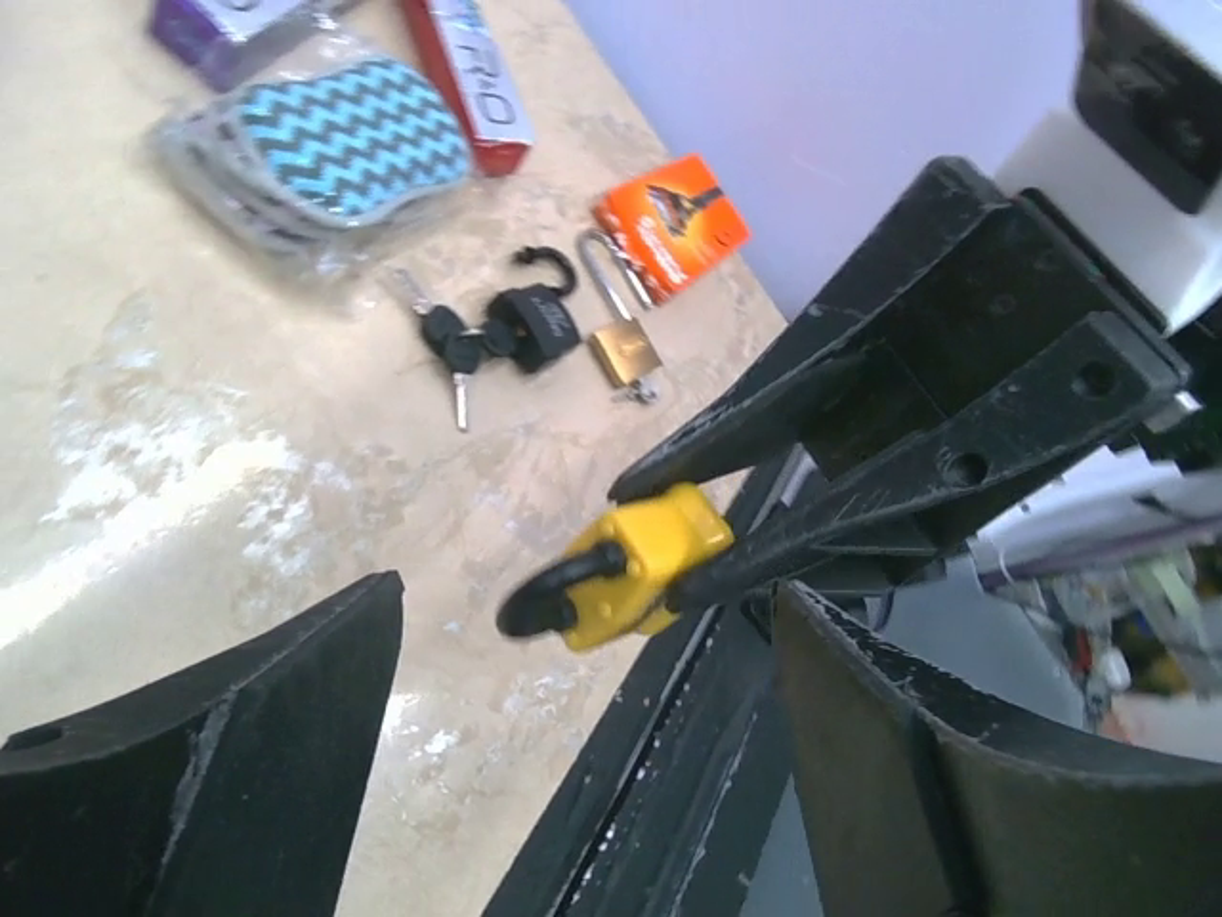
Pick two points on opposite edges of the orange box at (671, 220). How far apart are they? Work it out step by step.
True size ≈ 10.2 cm
Edges: (639, 176), (708, 270)
Apparent size = √((708 - 639)² + (270 - 176)²) = 117 px
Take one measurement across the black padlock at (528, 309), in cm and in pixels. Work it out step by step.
True size ≈ 5.4 cm
Edges: (487, 312), (563, 307)
Apparent size = √((563 - 487)² + (312 - 307)²) = 76 px
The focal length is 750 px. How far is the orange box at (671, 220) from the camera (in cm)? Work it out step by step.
Depth = focal length · true size / apparent size = 750 · 10.2 / 117 = 65.4 cm
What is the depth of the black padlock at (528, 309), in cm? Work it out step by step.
Depth = focal length · true size / apparent size = 750 · 5.4 / 76 = 53.3 cm
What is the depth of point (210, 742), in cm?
8.0
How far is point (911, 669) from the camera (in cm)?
9.4
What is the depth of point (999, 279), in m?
0.181
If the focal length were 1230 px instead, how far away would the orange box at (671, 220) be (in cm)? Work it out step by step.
Depth = focal length · true size / apparent size = 1230 · 10.2 / 117 = 107.2 cm
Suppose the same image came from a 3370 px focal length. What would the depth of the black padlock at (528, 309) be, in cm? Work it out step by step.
Depth = focal length · true size / apparent size = 3370 · 5.4 / 76 = 239.4 cm
